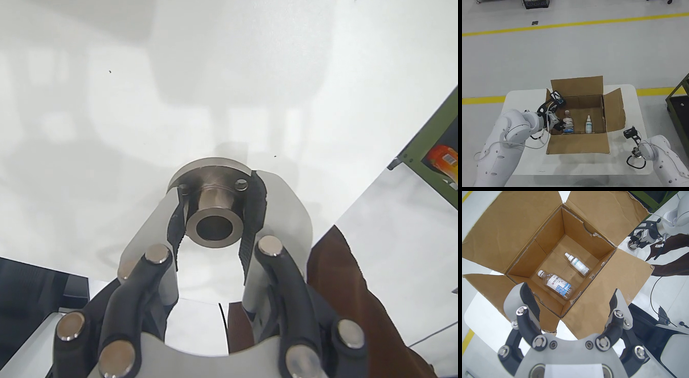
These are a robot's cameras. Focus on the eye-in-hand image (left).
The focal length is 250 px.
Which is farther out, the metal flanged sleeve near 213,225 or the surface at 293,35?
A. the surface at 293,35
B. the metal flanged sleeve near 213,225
B
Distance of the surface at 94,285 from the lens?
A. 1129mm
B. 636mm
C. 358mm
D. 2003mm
B
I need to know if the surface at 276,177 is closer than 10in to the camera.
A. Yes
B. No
A
